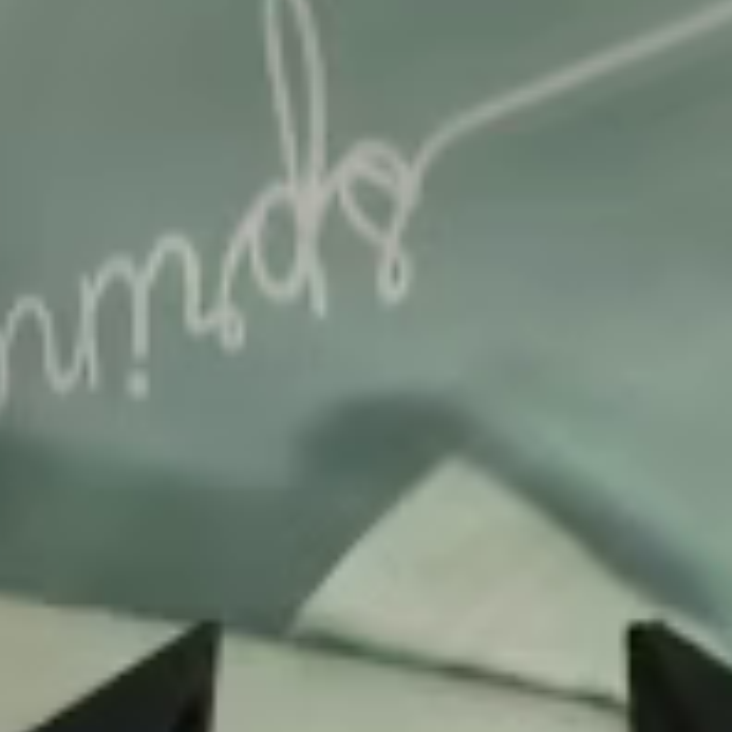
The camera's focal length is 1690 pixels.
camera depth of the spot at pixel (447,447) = 0.222 m
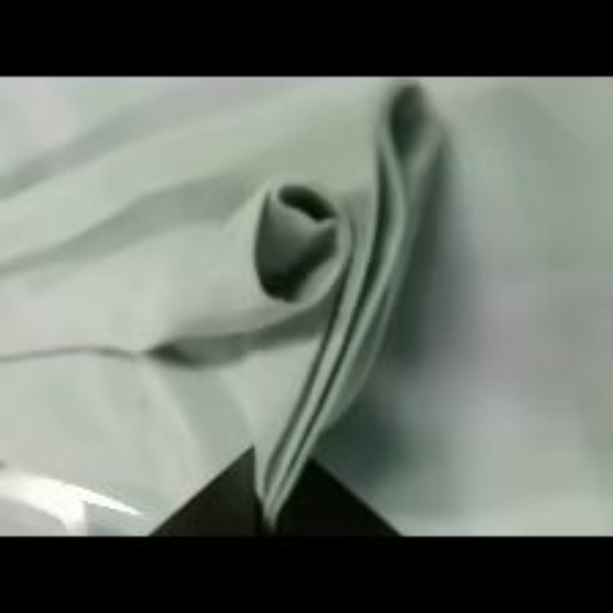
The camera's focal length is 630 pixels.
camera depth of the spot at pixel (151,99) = 0.206 m
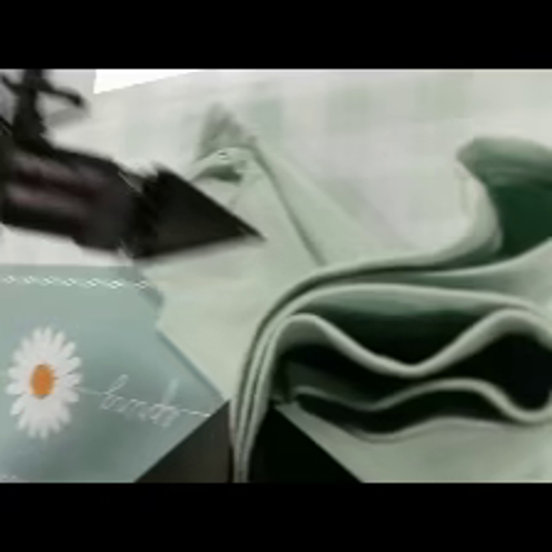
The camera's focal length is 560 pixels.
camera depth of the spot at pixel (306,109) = 0.485 m
